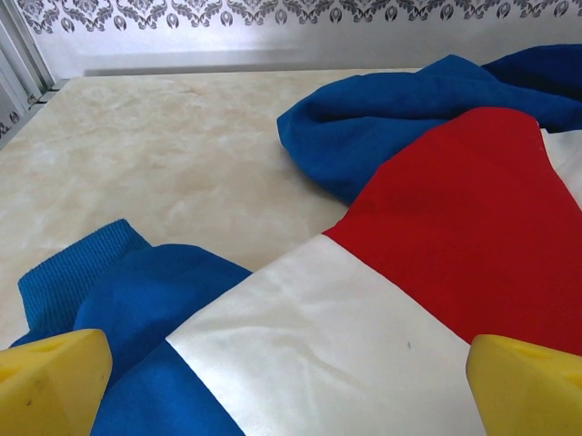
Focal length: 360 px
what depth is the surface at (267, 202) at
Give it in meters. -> ~0.248 meters
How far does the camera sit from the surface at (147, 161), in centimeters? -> ~28.9 centimeters
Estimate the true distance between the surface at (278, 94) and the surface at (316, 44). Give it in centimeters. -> ~10.3 centimeters
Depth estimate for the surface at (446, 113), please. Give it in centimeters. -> ~23.6 centimeters
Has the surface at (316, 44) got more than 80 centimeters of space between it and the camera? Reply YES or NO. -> NO
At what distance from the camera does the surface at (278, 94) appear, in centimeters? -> ~35.7 centimeters
